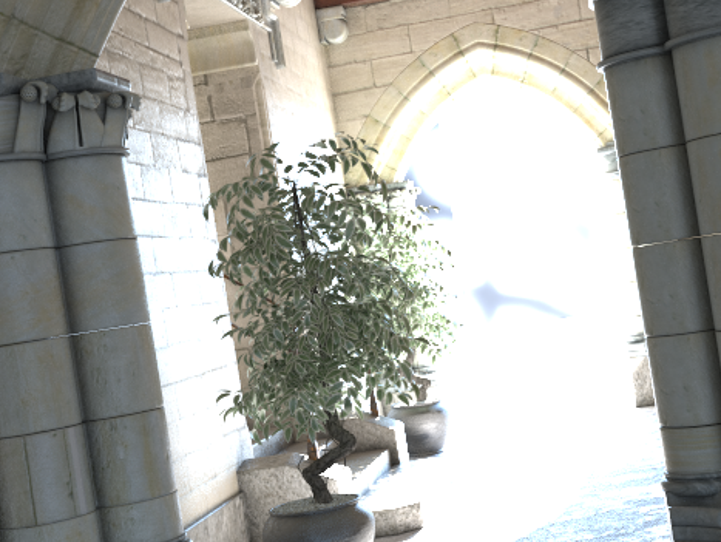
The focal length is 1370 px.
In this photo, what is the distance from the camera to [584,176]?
10.8m

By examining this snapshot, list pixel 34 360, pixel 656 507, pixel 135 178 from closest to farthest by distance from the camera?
1. pixel 34 360
2. pixel 135 178
3. pixel 656 507

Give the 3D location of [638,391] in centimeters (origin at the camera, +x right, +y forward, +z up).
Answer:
(183, 891, -79)

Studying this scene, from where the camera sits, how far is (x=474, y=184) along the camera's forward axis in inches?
432

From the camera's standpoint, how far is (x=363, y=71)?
9231mm

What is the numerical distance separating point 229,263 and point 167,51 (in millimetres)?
1086

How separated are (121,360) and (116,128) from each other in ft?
2.03

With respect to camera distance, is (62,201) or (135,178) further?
(135,178)

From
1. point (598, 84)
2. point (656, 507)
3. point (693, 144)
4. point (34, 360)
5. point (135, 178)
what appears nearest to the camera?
point (693, 144)

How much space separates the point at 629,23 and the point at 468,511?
3.18 m

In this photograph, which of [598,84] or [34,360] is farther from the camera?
[598,84]

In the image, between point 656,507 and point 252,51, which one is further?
point 252,51

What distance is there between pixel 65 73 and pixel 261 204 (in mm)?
3667

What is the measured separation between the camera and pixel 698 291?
3.35 m

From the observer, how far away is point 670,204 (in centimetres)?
336

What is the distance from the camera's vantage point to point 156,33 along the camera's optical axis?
557 centimetres

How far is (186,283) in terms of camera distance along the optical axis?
542 cm

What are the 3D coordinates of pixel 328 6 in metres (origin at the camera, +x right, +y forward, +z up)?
(-0.21, 9.13, 1.75)

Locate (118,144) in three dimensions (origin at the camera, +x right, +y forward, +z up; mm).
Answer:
(-648, 3698, 339)

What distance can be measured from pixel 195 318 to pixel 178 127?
2.64 feet

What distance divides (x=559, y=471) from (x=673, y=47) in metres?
3.83

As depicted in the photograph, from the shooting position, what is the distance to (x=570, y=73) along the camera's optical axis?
29.5ft

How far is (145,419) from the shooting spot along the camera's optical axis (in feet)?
12.0
